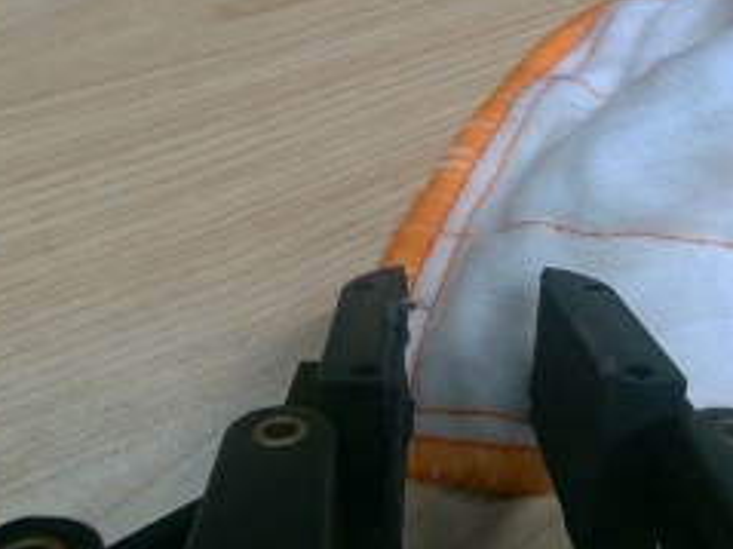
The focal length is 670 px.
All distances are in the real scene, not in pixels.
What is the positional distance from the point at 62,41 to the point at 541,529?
144 mm

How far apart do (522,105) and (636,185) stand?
0.123 ft

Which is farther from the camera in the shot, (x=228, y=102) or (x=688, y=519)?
(x=228, y=102)

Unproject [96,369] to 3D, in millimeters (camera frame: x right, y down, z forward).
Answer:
(-45, 16, 114)

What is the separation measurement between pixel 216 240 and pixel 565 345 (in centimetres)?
7.1

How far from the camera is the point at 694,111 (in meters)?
0.120

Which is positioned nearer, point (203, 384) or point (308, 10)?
point (203, 384)

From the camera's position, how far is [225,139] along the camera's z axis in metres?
0.139

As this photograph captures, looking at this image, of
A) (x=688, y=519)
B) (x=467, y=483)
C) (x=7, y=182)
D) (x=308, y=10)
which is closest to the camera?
(x=688, y=519)

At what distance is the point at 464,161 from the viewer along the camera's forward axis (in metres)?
0.133

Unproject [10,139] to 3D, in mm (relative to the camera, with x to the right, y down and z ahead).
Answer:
(-73, -28, 142)

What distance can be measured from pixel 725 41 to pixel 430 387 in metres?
0.094

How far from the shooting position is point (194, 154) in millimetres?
138

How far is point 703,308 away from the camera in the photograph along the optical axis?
0.098 meters

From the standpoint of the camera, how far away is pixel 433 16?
156mm

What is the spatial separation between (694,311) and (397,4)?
4.00 inches

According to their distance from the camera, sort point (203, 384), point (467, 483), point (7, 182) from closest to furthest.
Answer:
point (467, 483)
point (203, 384)
point (7, 182)

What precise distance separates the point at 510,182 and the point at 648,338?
5.8 centimetres

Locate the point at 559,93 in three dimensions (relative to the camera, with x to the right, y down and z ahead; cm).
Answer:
(4.1, -3.8, 13.9)

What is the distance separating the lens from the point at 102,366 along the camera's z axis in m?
0.114

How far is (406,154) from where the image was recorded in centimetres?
13.5

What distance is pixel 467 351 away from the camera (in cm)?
9.7

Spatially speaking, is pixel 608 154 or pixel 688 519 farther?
pixel 608 154
